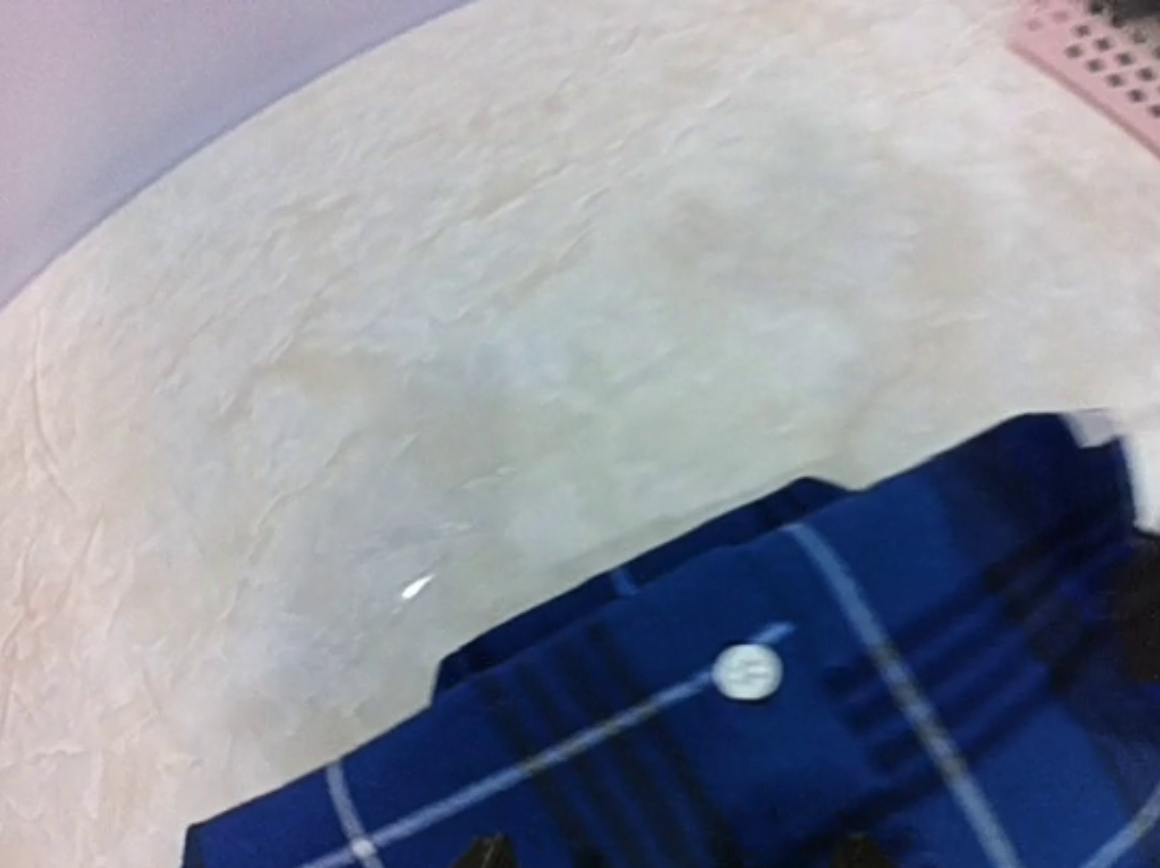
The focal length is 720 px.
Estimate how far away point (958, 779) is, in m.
0.148
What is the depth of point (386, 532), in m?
0.230
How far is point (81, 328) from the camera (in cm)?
27.6
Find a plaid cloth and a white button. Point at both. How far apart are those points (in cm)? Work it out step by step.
Plaid cloth: at (1116, 835), depth ≈ 14.4 cm
White button: at (748, 671), depth ≈ 15.7 cm
Difference across the image ≈ 10.5 cm
Depth difference = 15.7 - 14.4 = 1.3 cm
Distance = sqrt(difference across the image^2 + depth difference^2) = sqrt(10.5^2 + 1.3^2) = 10.6 cm
